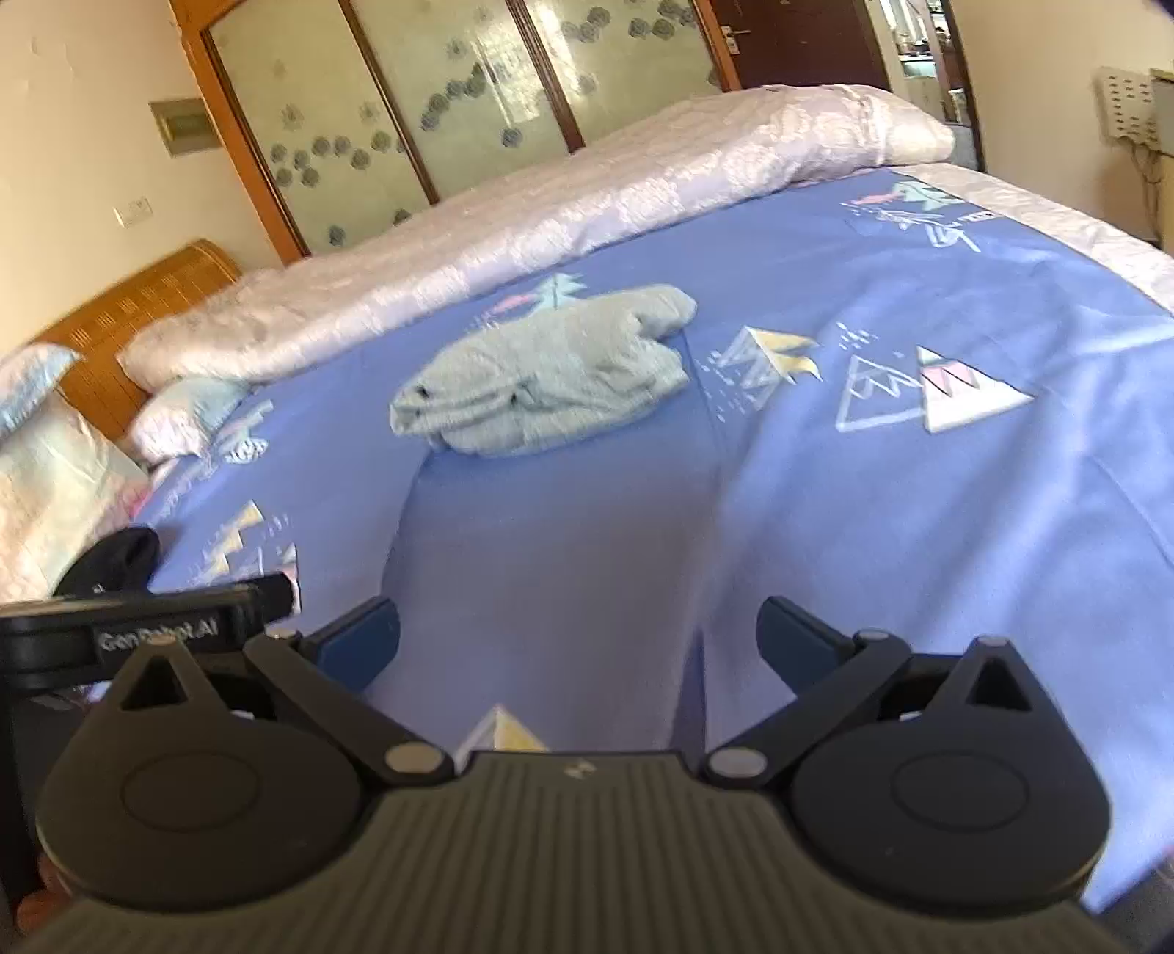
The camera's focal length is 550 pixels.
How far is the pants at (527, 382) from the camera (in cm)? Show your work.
Physical size ≈ 22.2 cm
Opposite edges: (391, 425), (661, 341)
Size in the image = √((661 - 391)² + (425 - 341)²) = 283 px
Depth = focal length · physical size / size in the image = 550 · 22.2 / 283 = 43.1 cm
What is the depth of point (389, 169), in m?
1.940
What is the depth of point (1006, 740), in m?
0.048
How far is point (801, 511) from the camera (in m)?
0.279
